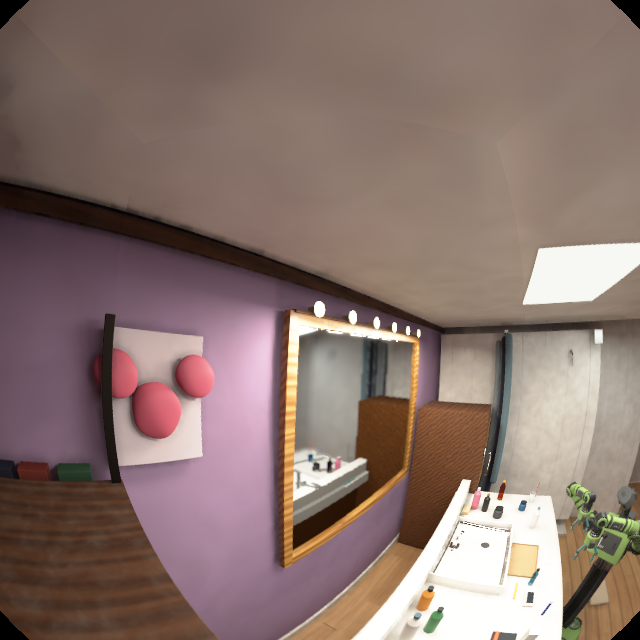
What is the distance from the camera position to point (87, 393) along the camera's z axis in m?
0.51

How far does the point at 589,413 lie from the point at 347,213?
337.0 centimetres

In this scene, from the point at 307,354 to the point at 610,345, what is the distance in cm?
371.9

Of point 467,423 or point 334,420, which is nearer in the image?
point 334,420

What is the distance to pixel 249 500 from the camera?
2.976 feet

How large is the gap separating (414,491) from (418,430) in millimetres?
718

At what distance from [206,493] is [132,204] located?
1.02m

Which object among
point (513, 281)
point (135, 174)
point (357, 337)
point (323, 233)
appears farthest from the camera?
point (357, 337)

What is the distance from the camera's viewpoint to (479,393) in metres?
2.62

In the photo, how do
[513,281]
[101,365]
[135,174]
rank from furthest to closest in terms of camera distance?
[513,281], [101,365], [135,174]

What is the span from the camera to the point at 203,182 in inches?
20.94

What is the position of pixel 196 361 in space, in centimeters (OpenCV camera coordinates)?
(-38.5, 13.0, 74.5)

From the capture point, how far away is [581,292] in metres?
1.03

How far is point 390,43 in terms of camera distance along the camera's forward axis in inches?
7.53

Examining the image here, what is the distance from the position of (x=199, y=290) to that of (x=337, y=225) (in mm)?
511

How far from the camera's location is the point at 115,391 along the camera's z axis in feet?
1.74

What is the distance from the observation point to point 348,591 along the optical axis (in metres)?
1.43

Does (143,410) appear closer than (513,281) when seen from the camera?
Yes

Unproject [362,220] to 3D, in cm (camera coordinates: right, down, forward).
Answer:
(12.5, -29.3, 72.4)

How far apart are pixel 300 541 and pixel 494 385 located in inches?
97.75

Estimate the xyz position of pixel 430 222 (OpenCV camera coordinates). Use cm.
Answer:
(32.7, -28.8, 68.7)

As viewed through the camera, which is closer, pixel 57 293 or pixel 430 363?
pixel 57 293

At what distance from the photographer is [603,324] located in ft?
6.10
